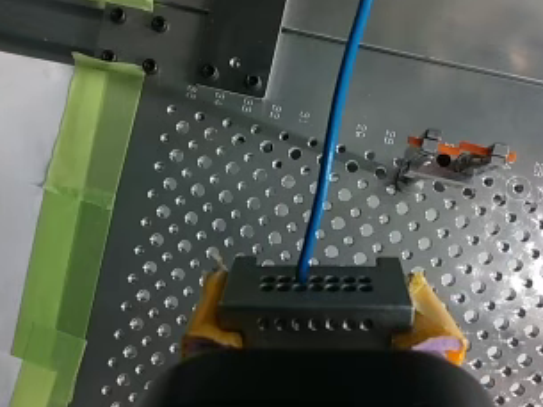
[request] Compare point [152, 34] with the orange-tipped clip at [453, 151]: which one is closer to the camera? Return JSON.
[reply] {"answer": "orange-tipped clip at [453, 151]"}
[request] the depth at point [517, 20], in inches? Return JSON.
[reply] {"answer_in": 13.8}
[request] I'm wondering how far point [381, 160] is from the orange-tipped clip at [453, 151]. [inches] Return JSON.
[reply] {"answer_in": 6.3}
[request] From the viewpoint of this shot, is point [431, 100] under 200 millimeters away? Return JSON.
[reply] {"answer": false}
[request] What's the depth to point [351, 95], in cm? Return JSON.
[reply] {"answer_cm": 36.3}
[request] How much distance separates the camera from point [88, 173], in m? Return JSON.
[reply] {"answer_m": 0.385}
